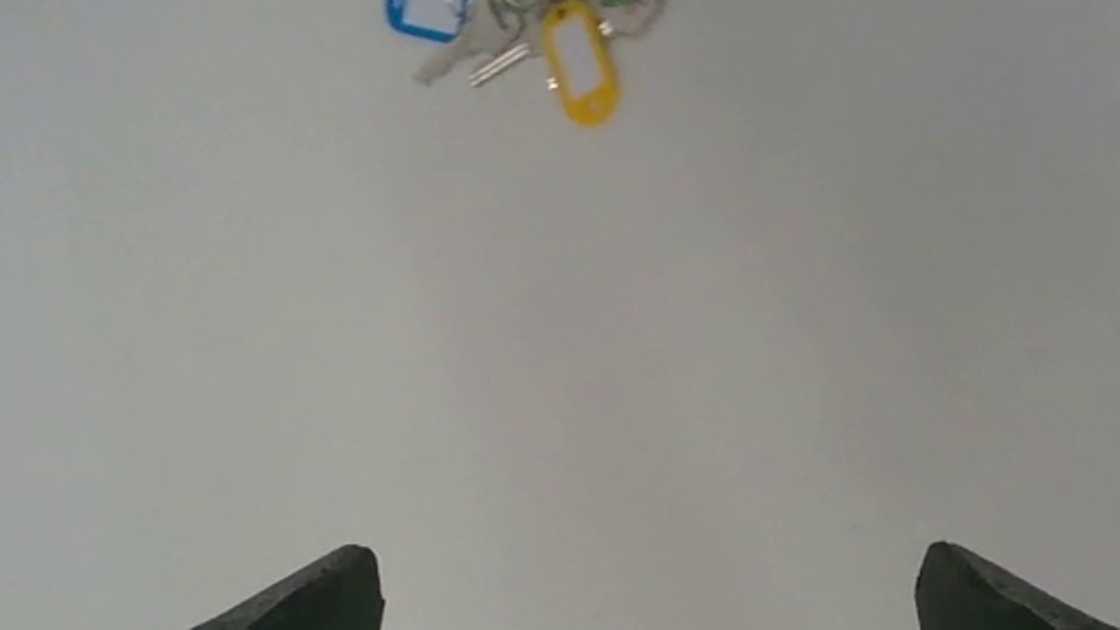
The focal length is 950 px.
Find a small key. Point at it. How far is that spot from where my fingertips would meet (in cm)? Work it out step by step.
Where the fingertips would meet: pixel (646, 561), depth ≈ 14.9 cm
Small key: pixel (490, 29), depth ≈ 36.7 cm
Forward = object depth − fingertip depth = 36.7 − 14.9 = 21.8 cm
Right of the fingertips ≈ -6.4 cm
Down from the fingertips ≈ -18.3 cm
Straight-line distance = √(forward² + right² + down²) = √(21.8² + (-6.4)² + (-18.3)²) = 29.2 cm
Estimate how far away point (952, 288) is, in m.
0.284
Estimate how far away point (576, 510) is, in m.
0.337
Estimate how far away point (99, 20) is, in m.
0.477
